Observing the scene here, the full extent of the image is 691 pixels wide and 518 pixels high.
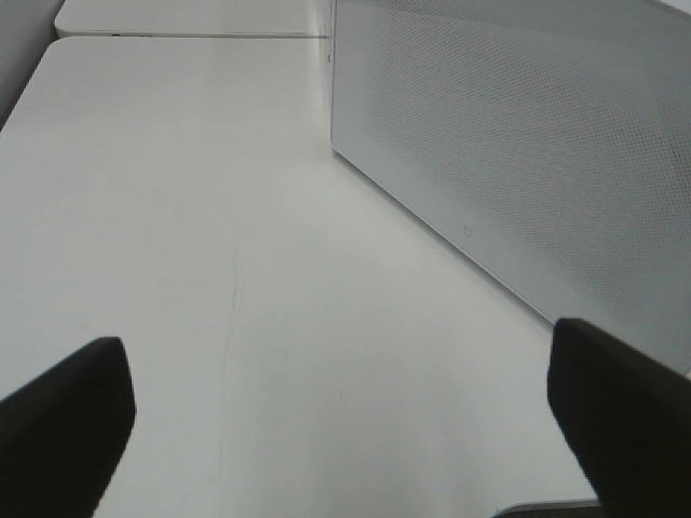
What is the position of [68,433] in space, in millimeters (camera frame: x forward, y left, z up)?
(95, 49, -35)

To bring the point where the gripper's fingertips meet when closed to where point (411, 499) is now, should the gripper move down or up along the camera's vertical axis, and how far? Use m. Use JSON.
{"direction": "down", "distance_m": 0.135}

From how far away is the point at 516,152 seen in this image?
364mm

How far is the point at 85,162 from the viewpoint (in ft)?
1.769

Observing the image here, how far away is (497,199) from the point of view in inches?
15.73

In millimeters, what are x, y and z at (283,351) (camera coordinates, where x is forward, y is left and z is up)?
(406, 46, -88)

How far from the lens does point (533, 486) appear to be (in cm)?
34.9

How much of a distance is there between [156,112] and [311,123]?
17.3cm

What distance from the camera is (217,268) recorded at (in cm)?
45.7

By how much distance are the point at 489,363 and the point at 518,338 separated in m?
0.035

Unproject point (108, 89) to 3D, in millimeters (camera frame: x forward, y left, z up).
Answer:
(622, 272, 170)

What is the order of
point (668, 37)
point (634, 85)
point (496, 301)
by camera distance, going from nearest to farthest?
1. point (668, 37)
2. point (634, 85)
3. point (496, 301)

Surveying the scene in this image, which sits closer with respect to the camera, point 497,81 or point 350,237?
point 497,81

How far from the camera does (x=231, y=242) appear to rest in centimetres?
47.6

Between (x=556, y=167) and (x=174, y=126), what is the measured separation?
40.6cm

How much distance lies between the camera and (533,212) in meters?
0.376

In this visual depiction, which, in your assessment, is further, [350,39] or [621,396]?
[350,39]

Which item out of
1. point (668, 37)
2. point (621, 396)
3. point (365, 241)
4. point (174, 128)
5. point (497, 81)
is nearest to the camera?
point (621, 396)

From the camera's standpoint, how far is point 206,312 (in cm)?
42.7

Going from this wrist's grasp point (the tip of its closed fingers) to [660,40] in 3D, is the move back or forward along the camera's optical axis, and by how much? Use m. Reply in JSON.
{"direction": "forward", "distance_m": 0.141}

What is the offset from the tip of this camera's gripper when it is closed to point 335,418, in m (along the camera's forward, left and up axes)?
(0.253, 0.006, -0.096)

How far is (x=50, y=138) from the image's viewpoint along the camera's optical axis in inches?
22.10

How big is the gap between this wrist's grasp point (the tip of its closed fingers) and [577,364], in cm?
4.9

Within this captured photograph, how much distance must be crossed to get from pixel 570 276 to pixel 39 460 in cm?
35.9

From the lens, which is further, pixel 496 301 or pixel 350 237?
pixel 350 237

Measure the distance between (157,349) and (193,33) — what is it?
1.539 ft

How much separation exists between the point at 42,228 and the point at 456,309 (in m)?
0.369
